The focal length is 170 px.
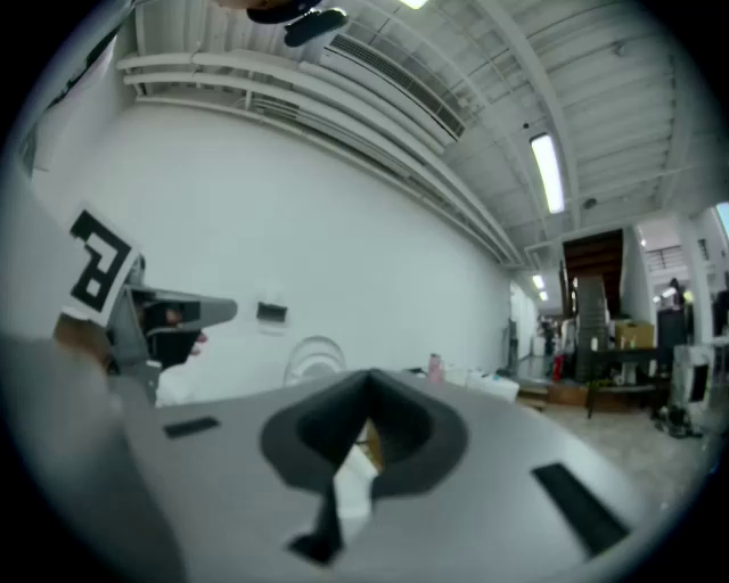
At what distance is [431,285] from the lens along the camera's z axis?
1.771 m

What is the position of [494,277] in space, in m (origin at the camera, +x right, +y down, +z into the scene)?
(2.476, -0.166, 2.958)

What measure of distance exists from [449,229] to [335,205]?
1.651m

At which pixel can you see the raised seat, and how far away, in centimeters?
[316, 354], 88.8 centimeters

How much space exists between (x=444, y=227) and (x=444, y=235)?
0.131 m

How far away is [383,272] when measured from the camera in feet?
4.745

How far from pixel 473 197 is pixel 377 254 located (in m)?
1.358

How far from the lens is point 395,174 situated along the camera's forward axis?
1620 millimetres

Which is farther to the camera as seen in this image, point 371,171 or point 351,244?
point 371,171

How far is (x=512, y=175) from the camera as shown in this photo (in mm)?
1514

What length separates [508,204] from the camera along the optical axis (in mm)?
1962

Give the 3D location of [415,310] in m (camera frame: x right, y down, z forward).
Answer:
(0.430, 0.235, 1.588)

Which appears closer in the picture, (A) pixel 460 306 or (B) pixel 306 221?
(B) pixel 306 221

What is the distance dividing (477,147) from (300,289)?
7.300 feet

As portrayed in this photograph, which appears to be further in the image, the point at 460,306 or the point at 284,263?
the point at 460,306

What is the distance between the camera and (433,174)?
1512mm

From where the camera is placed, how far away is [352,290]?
126.7cm

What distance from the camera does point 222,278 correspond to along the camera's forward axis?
824 mm
